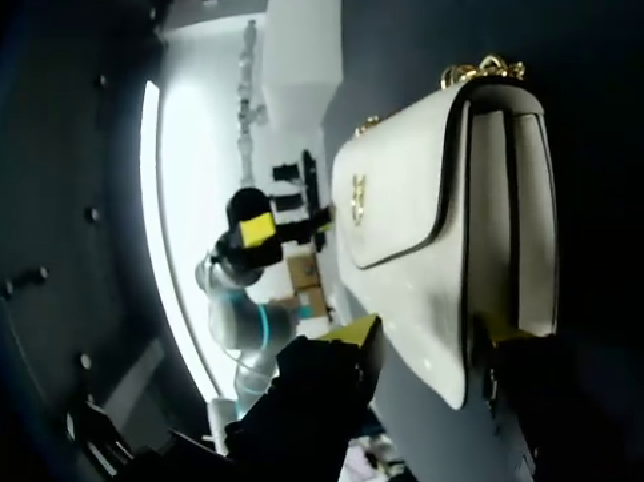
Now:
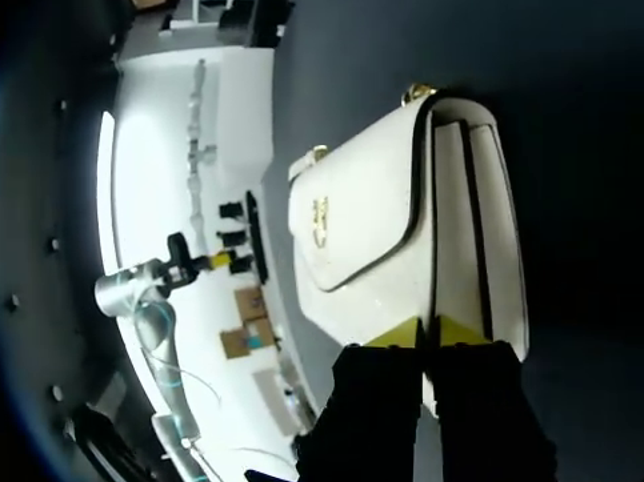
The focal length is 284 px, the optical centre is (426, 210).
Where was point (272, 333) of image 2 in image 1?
[325, 303]
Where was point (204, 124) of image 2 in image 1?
[256, 83]
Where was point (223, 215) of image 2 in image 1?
[277, 177]
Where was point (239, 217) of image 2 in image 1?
[294, 180]
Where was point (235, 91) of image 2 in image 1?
[291, 0]
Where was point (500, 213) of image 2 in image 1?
moved
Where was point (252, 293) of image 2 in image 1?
[307, 260]
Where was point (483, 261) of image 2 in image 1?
moved
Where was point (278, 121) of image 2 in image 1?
[352, 26]
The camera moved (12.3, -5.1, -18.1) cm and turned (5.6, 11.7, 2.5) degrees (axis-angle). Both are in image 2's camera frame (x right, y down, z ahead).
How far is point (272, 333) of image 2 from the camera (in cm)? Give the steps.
Match in image 1: (325, 303)
Lens distortion: too large to triangulate
Depth ≈ 236.5 cm
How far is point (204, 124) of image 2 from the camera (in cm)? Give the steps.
Match in image 1: (256, 83)
Lens distortion: too large to triangulate
Depth ≈ 217.8 cm
